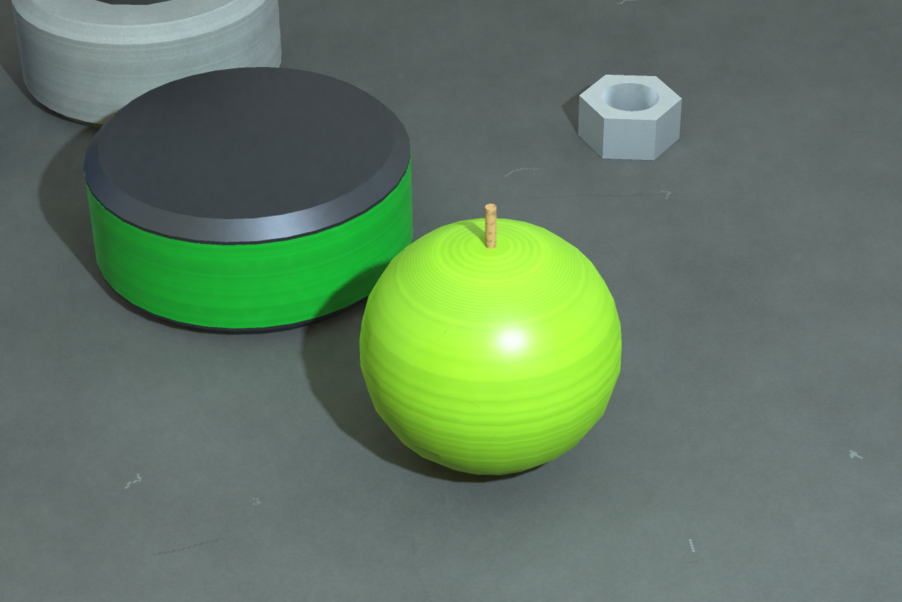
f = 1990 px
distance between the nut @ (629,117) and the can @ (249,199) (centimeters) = 12.7
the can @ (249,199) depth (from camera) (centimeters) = 49.3
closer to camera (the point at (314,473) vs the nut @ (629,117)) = point at (314,473)
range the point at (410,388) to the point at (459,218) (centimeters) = 12.4
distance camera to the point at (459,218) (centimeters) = 54.9
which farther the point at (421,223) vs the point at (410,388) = point at (421,223)
